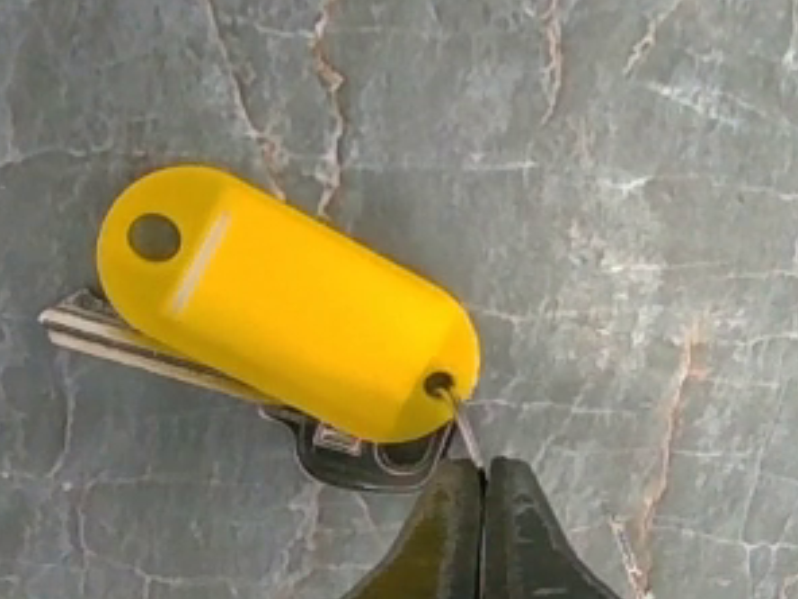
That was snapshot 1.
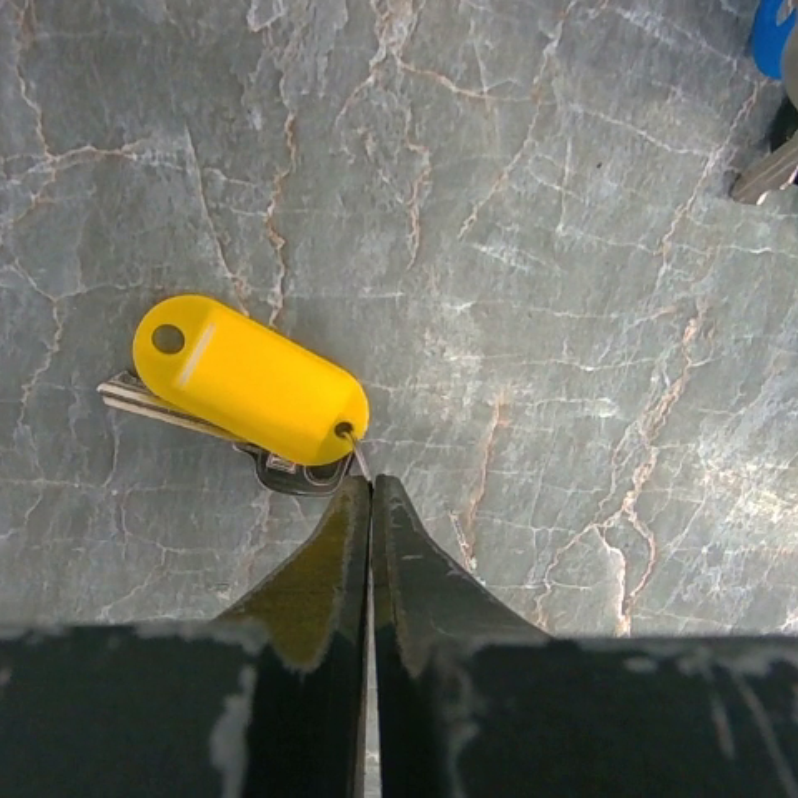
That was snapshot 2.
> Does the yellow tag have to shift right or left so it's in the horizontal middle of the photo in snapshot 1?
right
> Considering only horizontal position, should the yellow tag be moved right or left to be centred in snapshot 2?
right
